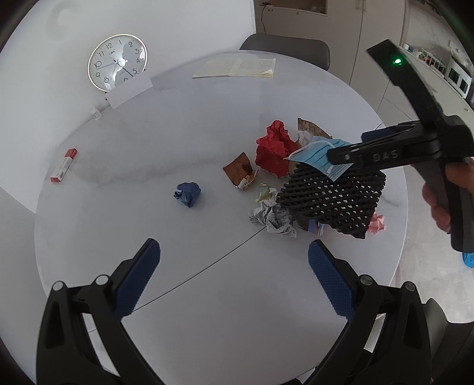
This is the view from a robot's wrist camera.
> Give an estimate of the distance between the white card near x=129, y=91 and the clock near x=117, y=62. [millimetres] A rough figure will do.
Best guess: 151 millimetres.
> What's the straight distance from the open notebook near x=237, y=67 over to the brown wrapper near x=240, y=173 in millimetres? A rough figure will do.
I'd say 530 millimetres.
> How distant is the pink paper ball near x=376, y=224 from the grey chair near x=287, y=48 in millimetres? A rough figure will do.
Straight line: 886 millimetres.
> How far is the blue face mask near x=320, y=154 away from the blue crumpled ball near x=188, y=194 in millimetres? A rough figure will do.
My estimate is 210 millimetres.
